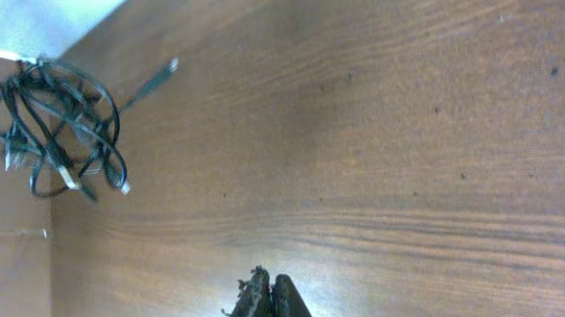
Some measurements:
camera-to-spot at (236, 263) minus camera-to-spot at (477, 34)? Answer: approx. 14.6 cm
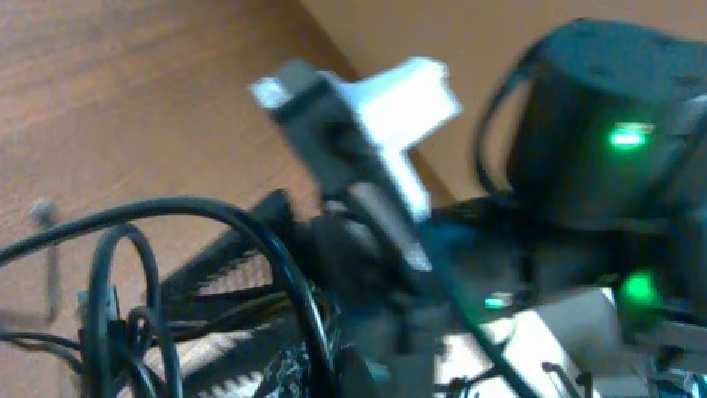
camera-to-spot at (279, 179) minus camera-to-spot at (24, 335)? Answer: approx. 29.3 cm
